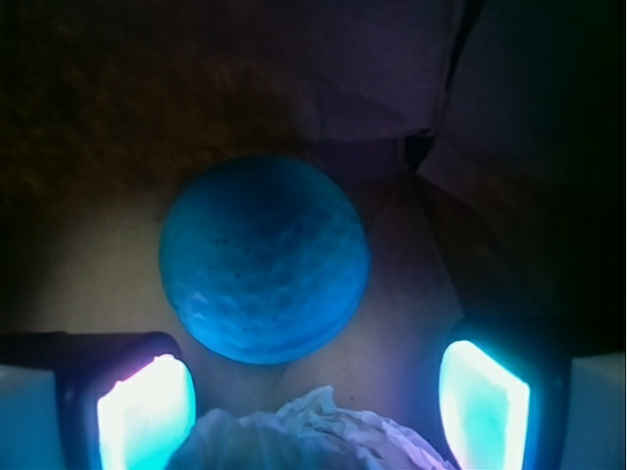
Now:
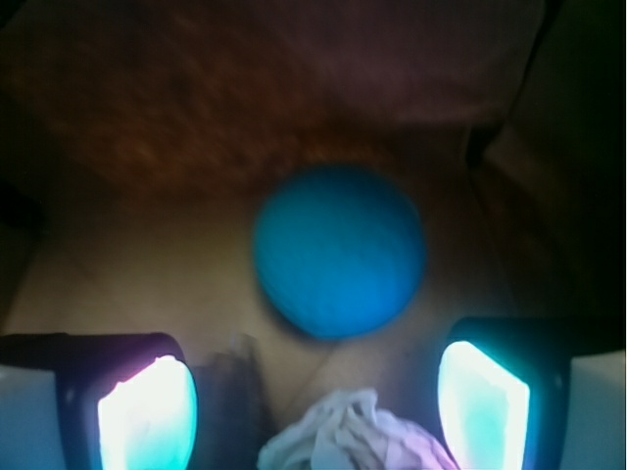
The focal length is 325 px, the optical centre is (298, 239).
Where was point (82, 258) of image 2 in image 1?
out of view
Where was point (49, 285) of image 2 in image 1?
out of view
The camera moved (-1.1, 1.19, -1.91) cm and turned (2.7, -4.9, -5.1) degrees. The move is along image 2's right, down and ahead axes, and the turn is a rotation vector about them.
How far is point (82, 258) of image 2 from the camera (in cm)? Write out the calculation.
Match in image 1: out of view, so can't triangulate
Depth ≈ 10.7 cm
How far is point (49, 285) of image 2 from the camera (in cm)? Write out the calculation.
Match in image 1: out of view, so can't triangulate
Depth ≈ 10.4 cm
